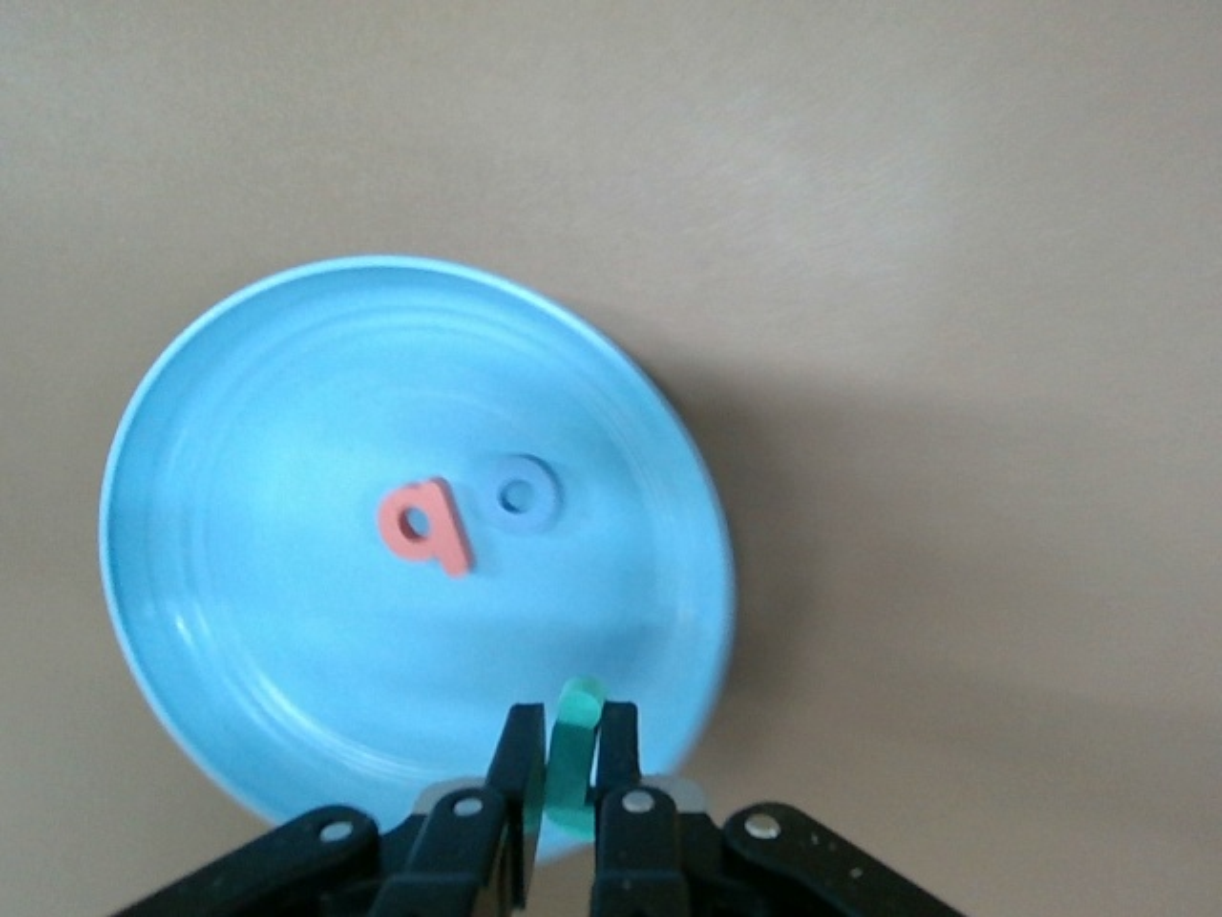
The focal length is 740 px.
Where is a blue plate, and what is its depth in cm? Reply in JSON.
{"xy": [329, 654], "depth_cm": 25.2}
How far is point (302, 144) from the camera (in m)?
0.222
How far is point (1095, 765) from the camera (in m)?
0.239
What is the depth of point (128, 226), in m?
0.234
